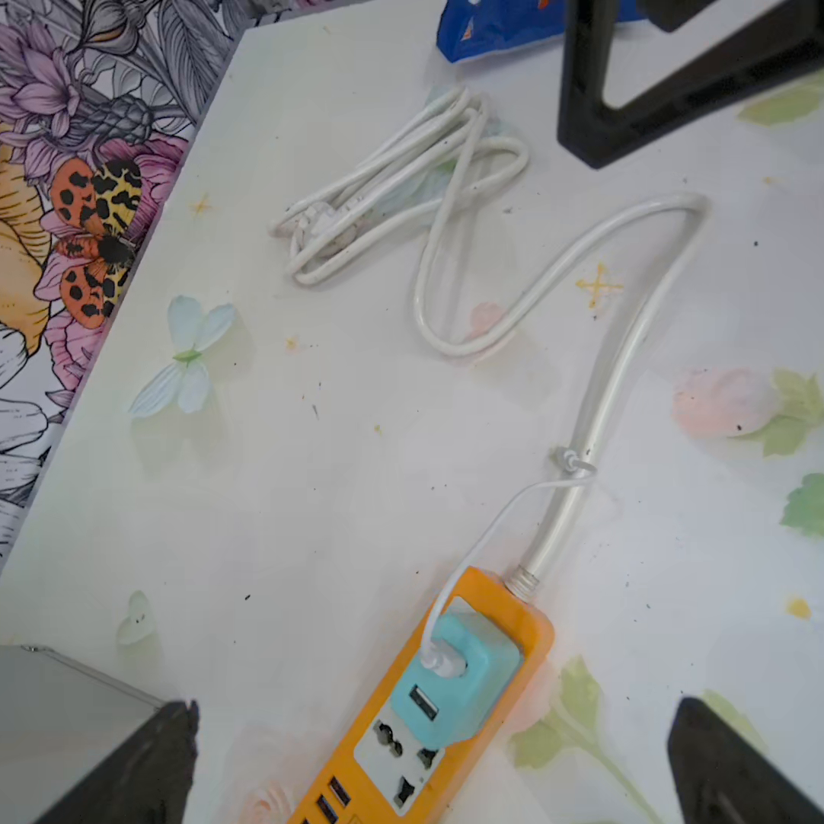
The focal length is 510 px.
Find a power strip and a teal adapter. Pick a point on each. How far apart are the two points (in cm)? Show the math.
Power strip: at (384, 788), depth ≈ 22.5 cm
Teal adapter: at (440, 706), depth ≈ 21.6 cm
Gap across the image ≈ 4.6 cm
Depth gap = 22.5 - 21.6 = 0.9 cm
Straight-line distance = √(gap across the image² + depth gap²) = √(4.6² + 0.9²) = 4.7 cm
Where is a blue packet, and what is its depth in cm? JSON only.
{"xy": [476, 33], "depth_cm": 36.7}
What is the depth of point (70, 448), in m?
0.44
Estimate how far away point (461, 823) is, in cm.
23.7
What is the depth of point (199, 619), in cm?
33.2
